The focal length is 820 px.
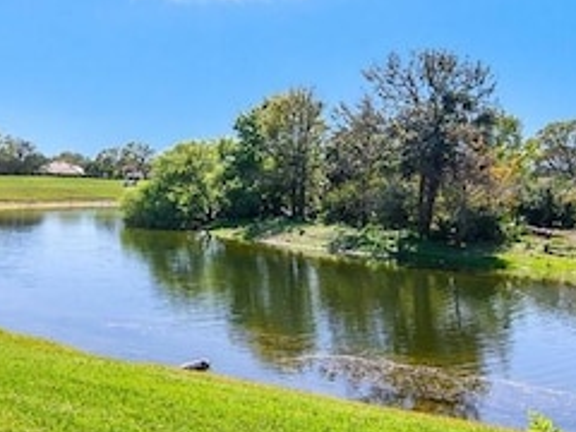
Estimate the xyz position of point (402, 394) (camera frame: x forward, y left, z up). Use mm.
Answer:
(14468, -1798, -2990)

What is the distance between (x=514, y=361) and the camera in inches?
709

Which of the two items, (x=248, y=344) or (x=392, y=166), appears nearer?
(x=248, y=344)

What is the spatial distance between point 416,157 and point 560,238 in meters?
7.80

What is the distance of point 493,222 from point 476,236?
3.32 ft

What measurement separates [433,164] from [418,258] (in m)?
5.87

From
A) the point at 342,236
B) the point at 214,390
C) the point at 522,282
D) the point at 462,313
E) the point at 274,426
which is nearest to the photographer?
the point at 274,426

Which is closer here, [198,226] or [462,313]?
[462,313]

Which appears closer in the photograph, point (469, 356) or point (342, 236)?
point (469, 356)

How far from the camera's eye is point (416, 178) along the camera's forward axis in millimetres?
45210

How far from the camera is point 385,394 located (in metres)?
14.3

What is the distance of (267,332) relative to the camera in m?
19.3

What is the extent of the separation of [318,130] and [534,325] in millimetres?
33282

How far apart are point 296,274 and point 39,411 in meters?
24.6

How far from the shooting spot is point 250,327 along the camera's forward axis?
64.8ft

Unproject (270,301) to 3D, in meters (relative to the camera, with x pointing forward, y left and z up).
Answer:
(24.27, 0.62, -2.48)

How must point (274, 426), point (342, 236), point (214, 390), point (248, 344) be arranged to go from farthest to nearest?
point (342, 236), point (248, 344), point (214, 390), point (274, 426)

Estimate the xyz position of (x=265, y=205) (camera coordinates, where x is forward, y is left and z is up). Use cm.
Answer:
(5591, 174, 73)

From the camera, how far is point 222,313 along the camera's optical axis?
21503mm

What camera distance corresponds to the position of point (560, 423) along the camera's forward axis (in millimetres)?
13495

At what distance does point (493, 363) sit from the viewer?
57.9ft

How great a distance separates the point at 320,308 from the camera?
23575 mm

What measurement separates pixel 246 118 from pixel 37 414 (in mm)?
50809
